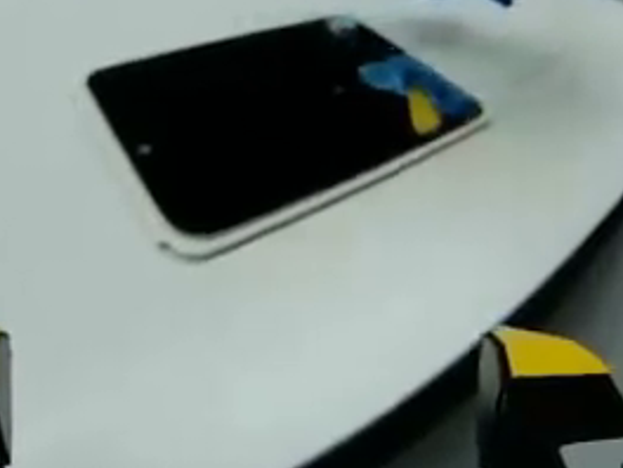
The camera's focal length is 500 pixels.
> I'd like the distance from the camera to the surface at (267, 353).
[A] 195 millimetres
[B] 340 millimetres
[A]
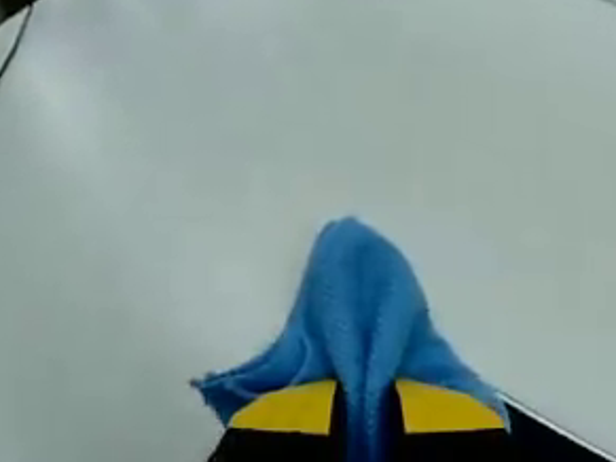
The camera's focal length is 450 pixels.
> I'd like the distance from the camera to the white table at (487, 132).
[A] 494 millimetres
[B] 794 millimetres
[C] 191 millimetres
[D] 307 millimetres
[C]
